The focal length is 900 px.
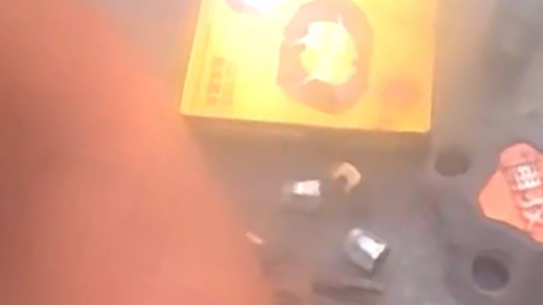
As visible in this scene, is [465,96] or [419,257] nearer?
[419,257]

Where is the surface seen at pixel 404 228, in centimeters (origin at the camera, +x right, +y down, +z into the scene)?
(7.6, 4.3, 50.8)

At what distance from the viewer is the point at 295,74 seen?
1.795ft

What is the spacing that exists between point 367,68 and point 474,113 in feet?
0.235

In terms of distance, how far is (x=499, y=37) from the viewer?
1.894 feet

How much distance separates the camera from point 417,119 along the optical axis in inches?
20.72

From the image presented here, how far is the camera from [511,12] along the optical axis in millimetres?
584

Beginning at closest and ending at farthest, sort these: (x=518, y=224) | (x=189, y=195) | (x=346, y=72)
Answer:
(x=189, y=195) < (x=518, y=224) < (x=346, y=72)

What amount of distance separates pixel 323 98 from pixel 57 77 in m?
0.331

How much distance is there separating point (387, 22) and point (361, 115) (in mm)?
66

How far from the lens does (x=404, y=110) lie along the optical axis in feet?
1.736

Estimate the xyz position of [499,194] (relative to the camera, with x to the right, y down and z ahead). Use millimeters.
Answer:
(128, 24, 497)

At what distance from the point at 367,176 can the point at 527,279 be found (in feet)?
0.350

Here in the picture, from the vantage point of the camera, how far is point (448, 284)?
499 mm

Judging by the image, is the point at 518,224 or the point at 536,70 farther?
the point at 536,70

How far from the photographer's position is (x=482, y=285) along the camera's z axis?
49.5 cm

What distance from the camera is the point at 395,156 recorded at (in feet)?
1.706

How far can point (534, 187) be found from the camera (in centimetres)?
49.7

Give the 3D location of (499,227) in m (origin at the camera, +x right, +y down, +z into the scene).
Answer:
(0.127, 0.042, 0.494)

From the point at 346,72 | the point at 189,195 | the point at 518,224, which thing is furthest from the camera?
the point at 346,72

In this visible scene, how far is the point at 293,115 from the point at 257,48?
0.051 m

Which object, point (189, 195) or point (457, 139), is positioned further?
point (457, 139)

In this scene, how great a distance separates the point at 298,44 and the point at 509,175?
15.1cm
